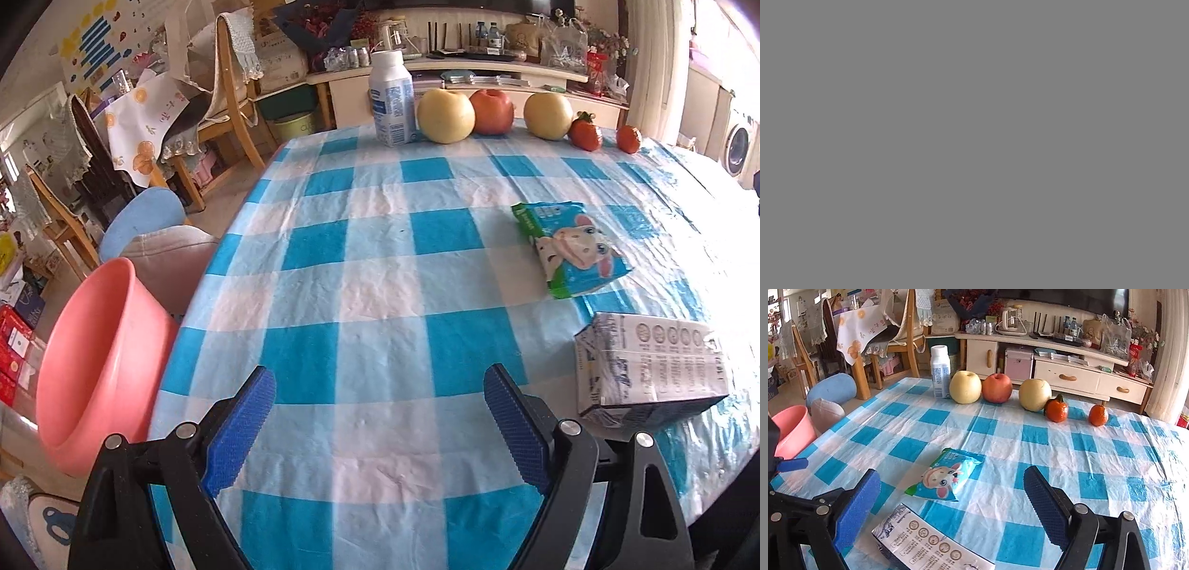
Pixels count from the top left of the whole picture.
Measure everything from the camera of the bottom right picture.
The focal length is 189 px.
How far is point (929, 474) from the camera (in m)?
0.255
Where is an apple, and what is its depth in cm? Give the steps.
Pixel: (997, 387)
Opposite edges: (997, 373), (997, 403)
Size in the image = 403 - 373 = 30 px
Physical size ≈ 7.5 cm
Depth = focal length * physical size / size in the image = 189 * 7.5 / 30 = 47.2 cm
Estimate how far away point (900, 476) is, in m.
0.285
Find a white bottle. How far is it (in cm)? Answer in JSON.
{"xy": [940, 376], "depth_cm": 46.2}
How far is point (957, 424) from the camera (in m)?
0.398
